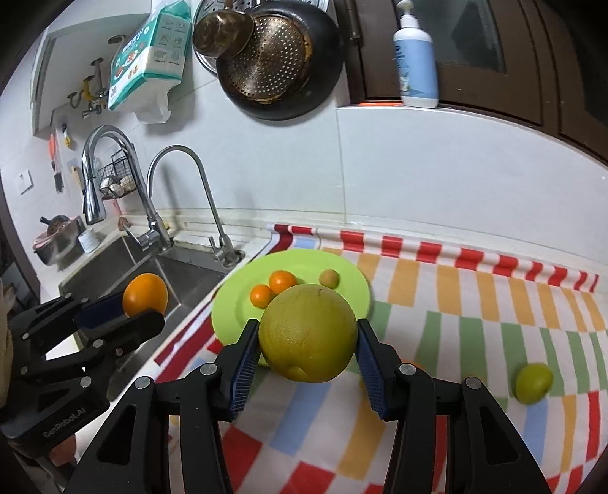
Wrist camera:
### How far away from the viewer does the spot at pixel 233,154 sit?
424 mm

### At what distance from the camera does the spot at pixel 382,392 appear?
69 mm

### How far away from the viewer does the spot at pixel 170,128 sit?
441 mm

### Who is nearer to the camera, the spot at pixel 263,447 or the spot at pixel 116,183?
The spot at pixel 263,447

